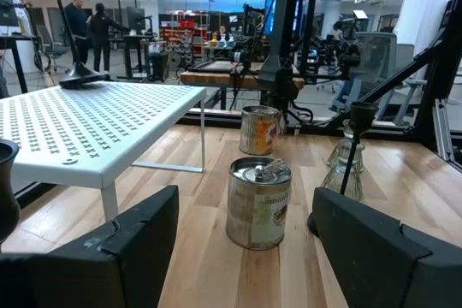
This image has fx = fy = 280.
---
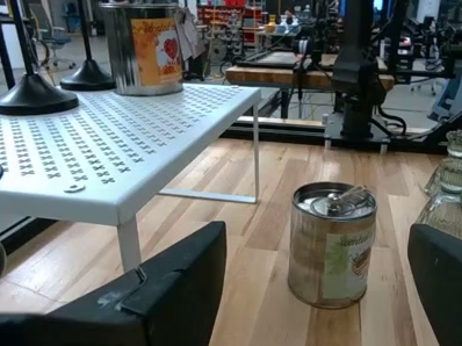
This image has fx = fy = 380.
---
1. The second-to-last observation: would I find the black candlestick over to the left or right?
Right
